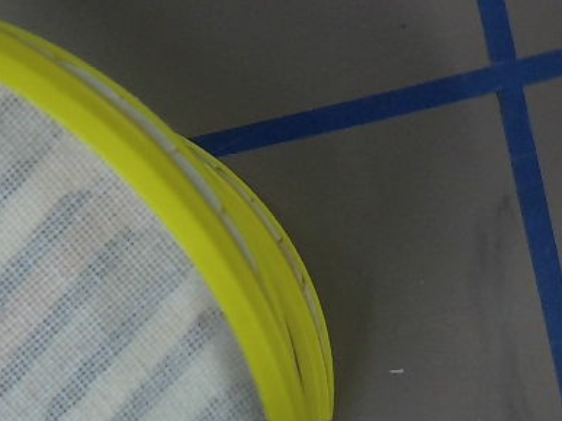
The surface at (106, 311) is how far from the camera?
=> Approx. 179 millimeters.
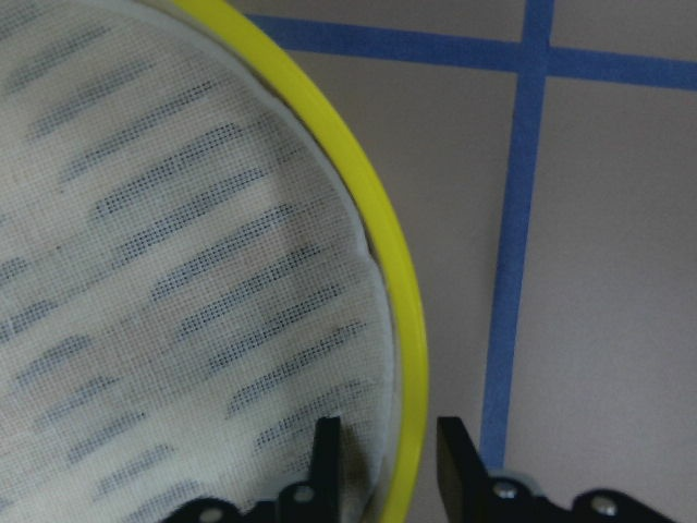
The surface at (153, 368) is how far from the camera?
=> Approx. 155 millimeters.
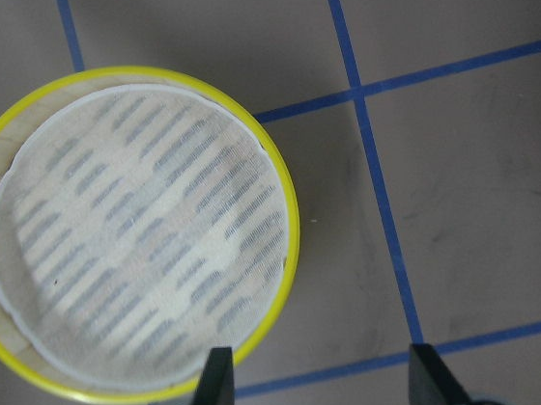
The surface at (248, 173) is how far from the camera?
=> Approx. 312 millimeters.
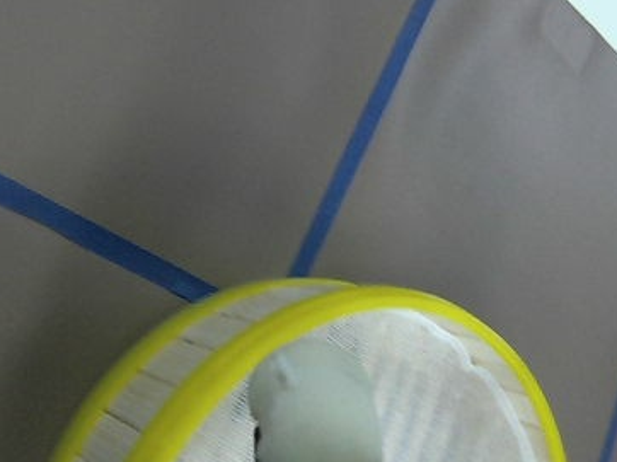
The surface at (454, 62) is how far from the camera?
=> Approx. 393 millimeters.
